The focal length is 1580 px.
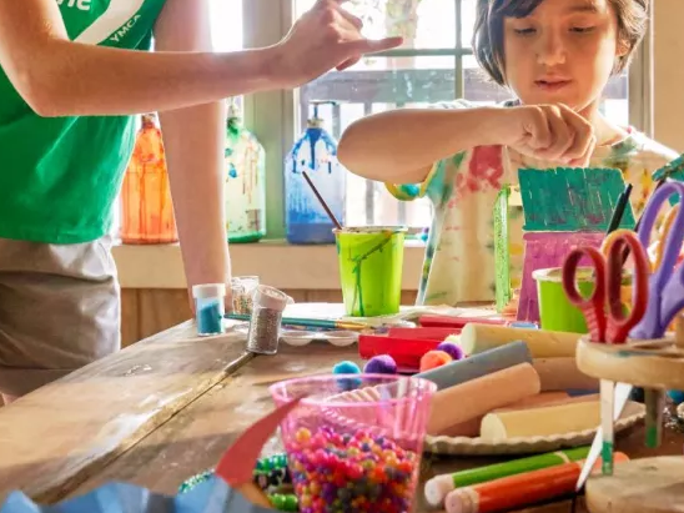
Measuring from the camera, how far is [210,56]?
5.39ft

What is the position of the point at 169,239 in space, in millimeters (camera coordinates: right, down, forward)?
(-379, -39, 3458)

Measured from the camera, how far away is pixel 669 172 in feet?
4.71

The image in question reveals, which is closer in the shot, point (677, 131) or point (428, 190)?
point (428, 190)

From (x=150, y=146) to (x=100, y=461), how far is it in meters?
2.38

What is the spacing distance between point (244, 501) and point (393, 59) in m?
2.85

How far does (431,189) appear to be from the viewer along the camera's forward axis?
2256 millimetres

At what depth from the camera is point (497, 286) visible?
6.39ft

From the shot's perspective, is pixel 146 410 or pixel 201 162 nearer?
pixel 146 410

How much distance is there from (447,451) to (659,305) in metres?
0.24

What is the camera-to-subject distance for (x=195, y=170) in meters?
2.02

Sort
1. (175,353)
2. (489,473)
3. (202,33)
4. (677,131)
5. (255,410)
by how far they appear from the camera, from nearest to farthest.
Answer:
(489,473), (255,410), (175,353), (202,33), (677,131)

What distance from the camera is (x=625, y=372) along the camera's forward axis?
0.93 m

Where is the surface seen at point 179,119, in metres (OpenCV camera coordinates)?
(-0.21, -0.18, 2.01)

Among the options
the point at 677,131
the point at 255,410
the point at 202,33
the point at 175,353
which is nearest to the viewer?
the point at 255,410

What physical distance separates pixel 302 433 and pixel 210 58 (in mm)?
735

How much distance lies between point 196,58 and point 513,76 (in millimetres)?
682

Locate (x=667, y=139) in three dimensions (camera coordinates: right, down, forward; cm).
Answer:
(66, -24, 321)

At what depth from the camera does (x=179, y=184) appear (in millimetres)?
2028

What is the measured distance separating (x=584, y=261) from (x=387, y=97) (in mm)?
2096

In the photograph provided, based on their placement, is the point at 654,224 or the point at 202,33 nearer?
the point at 654,224

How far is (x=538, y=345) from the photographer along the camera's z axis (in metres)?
1.34

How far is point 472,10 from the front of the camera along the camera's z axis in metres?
3.39
